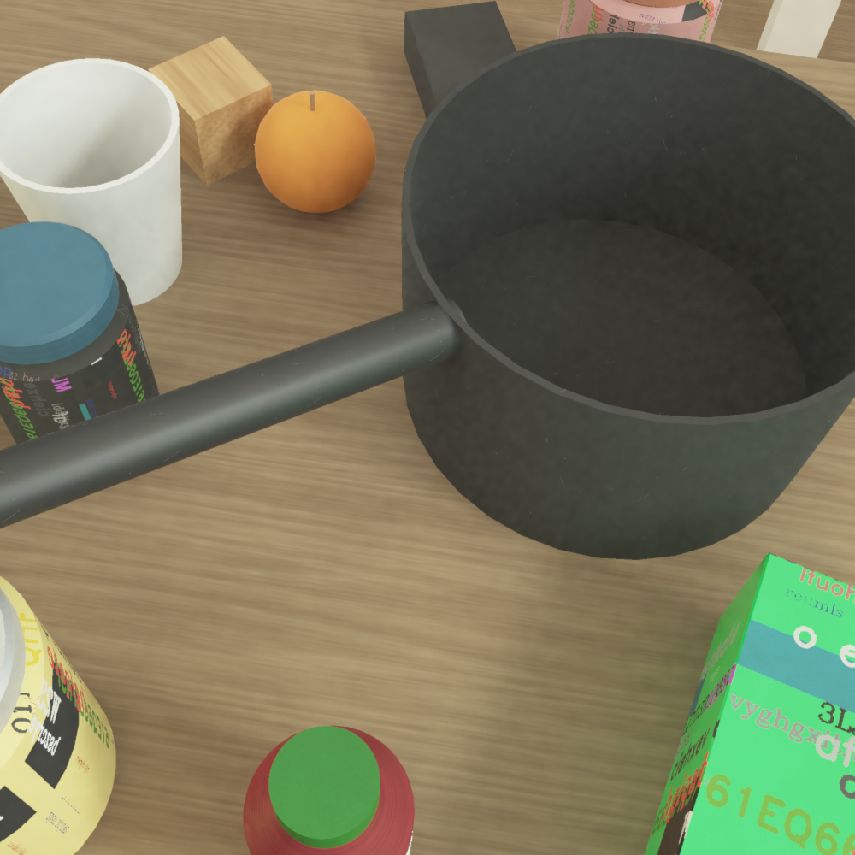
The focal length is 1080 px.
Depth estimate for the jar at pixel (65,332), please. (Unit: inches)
15.1 in
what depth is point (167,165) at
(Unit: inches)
18.1 in
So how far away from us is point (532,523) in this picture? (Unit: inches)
17.8 in
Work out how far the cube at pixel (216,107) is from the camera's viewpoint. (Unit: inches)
20.9 in
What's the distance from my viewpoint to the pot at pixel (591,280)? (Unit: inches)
21.1 in
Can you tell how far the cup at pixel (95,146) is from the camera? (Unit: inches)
20.1 in
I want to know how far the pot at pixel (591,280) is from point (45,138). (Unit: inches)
10.5 in
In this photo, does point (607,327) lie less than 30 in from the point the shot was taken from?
yes
